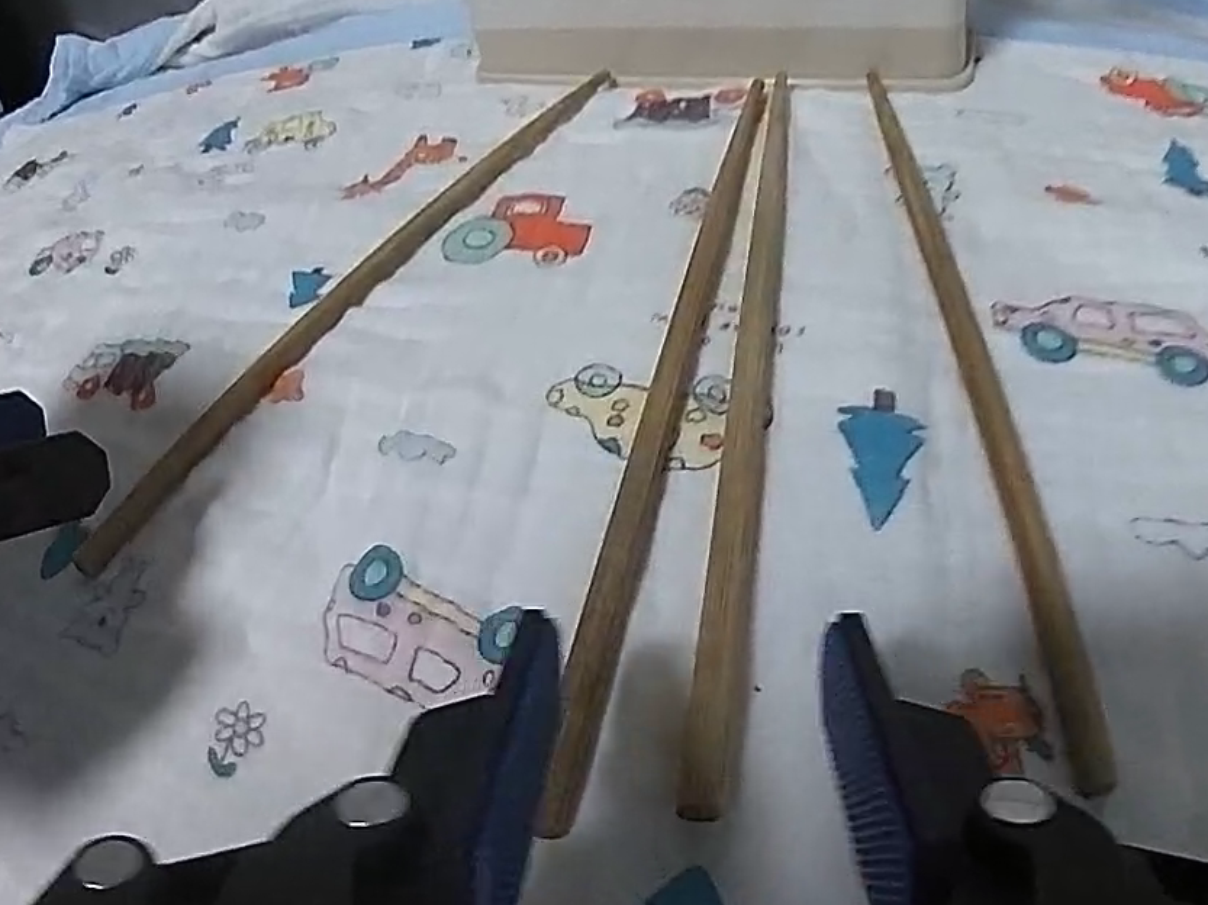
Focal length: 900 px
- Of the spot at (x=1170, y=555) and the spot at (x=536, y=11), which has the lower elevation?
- The spot at (x=1170, y=555).
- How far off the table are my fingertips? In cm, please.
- Around 2.0 cm.
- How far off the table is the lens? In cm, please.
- Around 13.9 cm.
